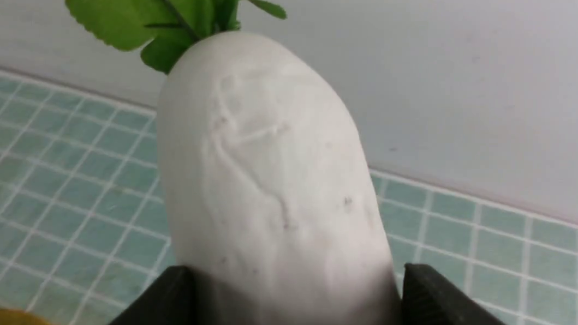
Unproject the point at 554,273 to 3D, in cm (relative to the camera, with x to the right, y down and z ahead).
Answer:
(24.5, 10.3, 46.2)

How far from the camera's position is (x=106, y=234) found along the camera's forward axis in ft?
1.672

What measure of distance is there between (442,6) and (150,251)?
0.347 m

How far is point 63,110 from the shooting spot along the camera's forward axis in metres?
0.620

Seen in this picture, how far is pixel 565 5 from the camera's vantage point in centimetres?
32.4

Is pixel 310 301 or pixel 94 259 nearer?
pixel 310 301

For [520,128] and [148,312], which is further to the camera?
[520,128]

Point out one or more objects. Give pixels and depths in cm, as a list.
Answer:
- radish (260, 154): 9.6 cm

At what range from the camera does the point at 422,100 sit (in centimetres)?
43.6

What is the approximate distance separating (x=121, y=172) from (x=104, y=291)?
0.468ft

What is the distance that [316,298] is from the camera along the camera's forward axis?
0.295 ft

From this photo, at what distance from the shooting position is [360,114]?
0.481 m

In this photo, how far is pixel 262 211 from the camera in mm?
92

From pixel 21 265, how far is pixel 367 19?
40.6 centimetres

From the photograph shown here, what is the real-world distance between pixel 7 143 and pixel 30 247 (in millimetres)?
157

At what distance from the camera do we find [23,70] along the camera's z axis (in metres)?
0.647

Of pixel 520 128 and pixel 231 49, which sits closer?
pixel 231 49

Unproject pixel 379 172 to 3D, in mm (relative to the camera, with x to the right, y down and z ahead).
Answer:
(98, 10, 541)
